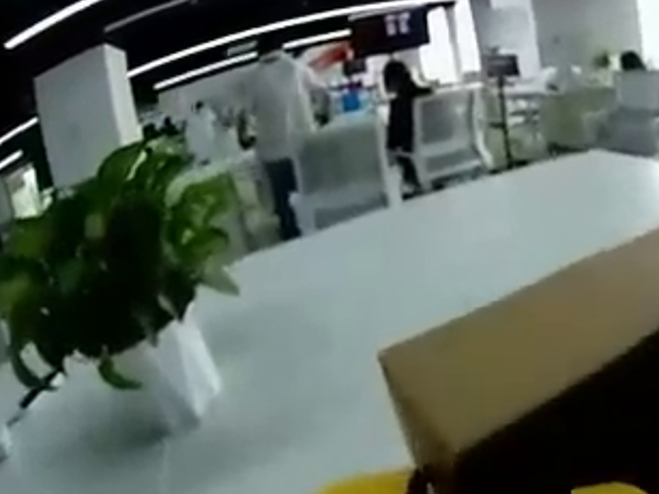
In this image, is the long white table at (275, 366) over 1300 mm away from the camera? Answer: No.
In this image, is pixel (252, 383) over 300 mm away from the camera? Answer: Yes.
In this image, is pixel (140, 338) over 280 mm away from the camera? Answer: Yes.
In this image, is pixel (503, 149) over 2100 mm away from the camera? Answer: Yes.
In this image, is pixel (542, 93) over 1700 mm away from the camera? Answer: Yes.
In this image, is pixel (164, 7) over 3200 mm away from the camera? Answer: Yes.
